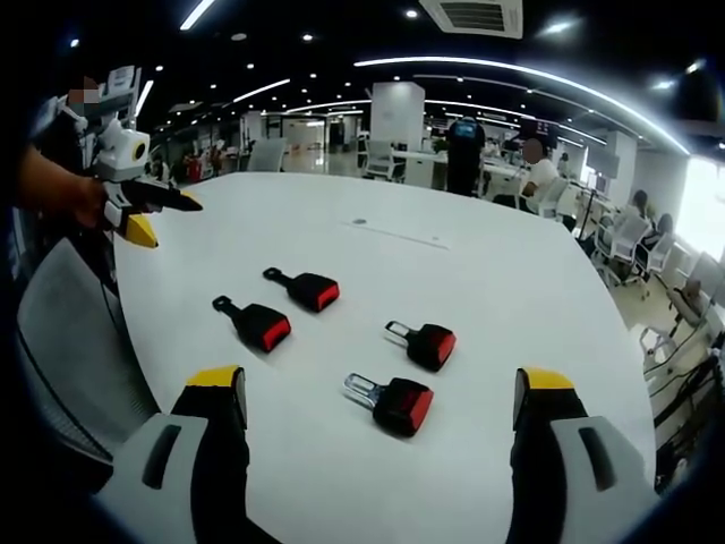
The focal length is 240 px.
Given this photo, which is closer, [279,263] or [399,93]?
[279,263]

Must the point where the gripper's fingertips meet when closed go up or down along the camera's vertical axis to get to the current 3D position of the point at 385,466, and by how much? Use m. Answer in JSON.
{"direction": "down", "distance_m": 0.120}

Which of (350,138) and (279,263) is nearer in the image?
(279,263)

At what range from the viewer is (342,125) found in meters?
5.86

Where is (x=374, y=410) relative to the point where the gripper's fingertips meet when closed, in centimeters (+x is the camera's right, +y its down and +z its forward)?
(0.1, 7.7, 7.8)

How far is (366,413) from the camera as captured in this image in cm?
21.6

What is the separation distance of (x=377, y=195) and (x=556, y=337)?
88.1cm

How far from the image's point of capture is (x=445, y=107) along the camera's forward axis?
17.782 feet

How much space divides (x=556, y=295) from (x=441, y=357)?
1.173 feet

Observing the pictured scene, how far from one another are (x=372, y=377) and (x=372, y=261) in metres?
0.28

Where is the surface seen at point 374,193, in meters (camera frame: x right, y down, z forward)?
(0.021, -0.341, 1.062)

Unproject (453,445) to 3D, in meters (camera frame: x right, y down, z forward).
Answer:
(0.083, 0.176, 0.178)

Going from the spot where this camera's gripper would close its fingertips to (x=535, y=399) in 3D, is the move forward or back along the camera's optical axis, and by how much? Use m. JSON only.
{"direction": "back", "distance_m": 0.058}

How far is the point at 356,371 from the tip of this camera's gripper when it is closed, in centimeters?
15.3

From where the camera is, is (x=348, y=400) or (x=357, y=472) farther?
(x=348, y=400)

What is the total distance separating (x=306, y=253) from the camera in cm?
52.1

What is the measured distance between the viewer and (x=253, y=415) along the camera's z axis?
19.8 cm

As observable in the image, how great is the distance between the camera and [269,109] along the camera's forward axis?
559.9cm

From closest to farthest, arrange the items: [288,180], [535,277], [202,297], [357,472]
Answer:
[357,472] → [202,297] → [535,277] → [288,180]

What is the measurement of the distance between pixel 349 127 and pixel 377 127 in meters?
1.53

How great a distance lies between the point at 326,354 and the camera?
28.5cm

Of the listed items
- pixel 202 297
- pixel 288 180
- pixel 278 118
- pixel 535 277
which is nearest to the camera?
pixel 202 297

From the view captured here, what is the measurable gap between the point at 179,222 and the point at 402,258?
90.3 centimetres

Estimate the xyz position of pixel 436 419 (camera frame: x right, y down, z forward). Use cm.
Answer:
(7.0, 15.9, 20.7)

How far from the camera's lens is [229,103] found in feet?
15.78

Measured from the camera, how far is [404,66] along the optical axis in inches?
159.05

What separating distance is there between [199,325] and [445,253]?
523 mm
